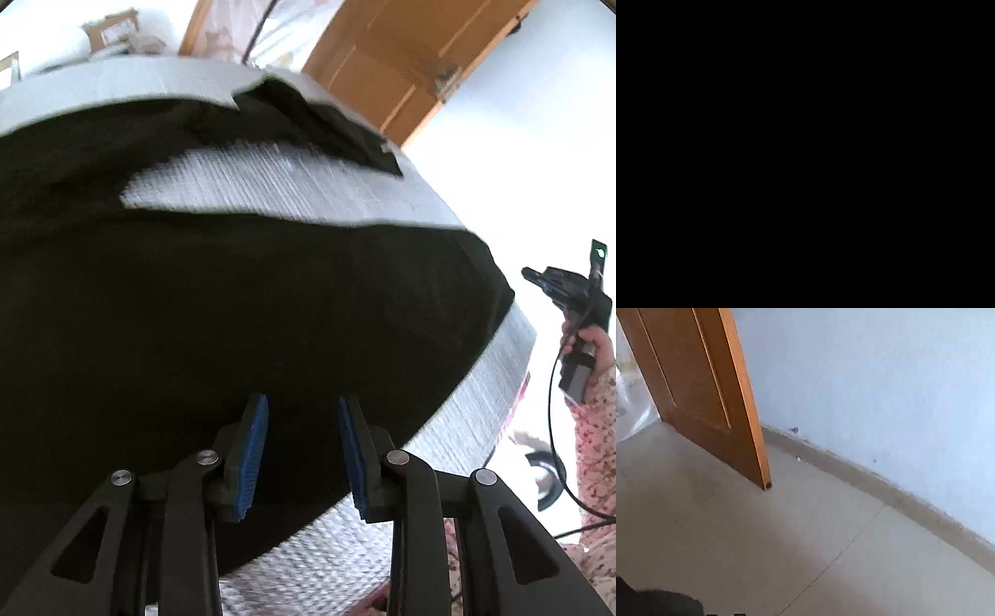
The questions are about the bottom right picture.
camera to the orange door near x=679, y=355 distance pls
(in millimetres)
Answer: I'd estimate 1152 mm.
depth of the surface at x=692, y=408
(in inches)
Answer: 53.9 in from the camera.
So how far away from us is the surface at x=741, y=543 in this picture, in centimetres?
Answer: Somewhere near 103.2 cm.
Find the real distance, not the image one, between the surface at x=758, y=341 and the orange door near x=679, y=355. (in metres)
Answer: Somewhere around 0.323 m.
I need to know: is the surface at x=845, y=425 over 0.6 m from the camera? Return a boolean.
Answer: True
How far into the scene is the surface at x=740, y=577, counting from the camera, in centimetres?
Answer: Approximately 92.0 cm.
